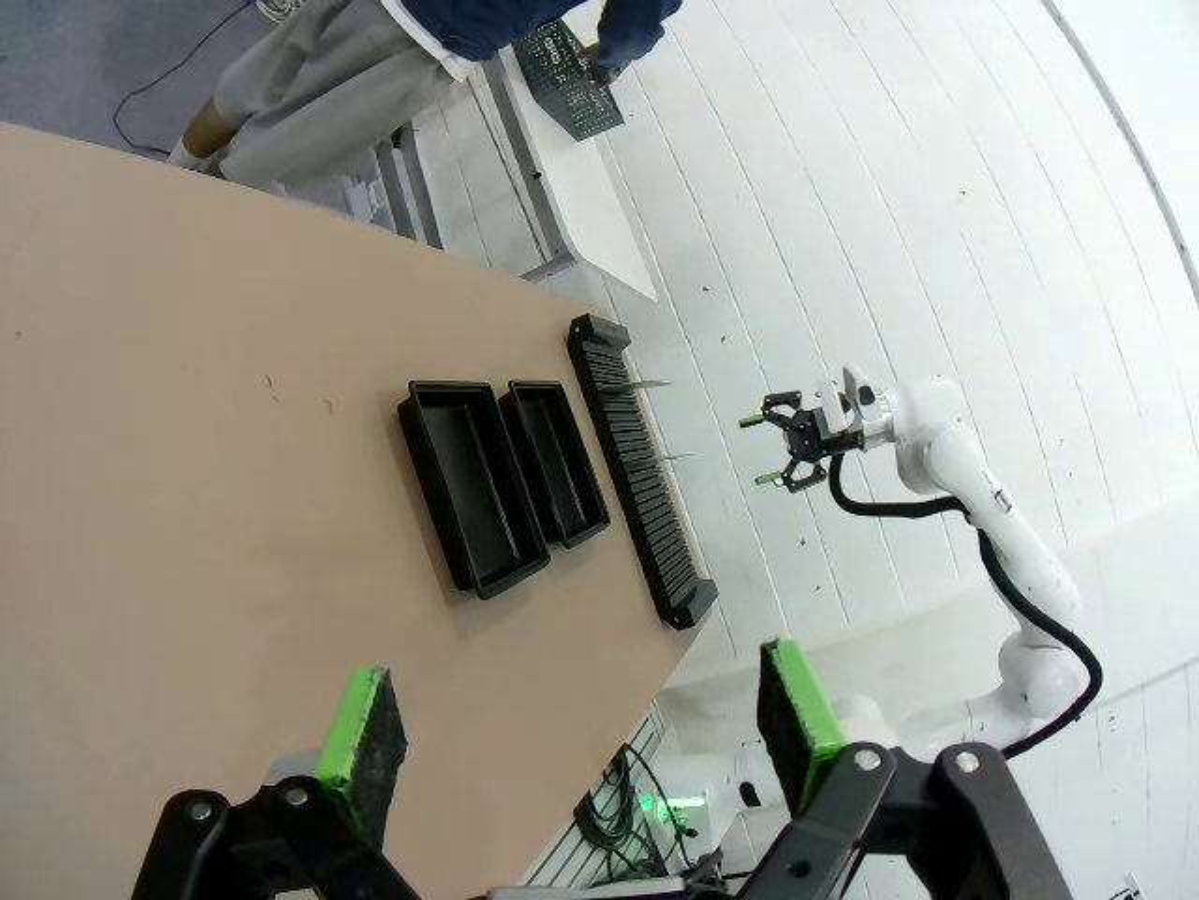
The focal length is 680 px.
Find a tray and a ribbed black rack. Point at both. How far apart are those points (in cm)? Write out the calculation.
Tray: at (469, 473), depth: about 62.7 cm
Ribbed black rack: at (596, 342), depth: about 102.0 cm
Offset in the image plane: about 22.4 cm
Depth offset = 102.0 - 62.7 = 39.3 cm
Straight-line distance = sqrt(offset in the image plane^2 + depth offset^2) = sqrt(22.4^2 + 39.3^2) = 45.2 cm
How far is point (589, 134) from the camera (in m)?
1.559
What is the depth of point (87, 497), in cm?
27.7
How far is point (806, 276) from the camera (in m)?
2.022
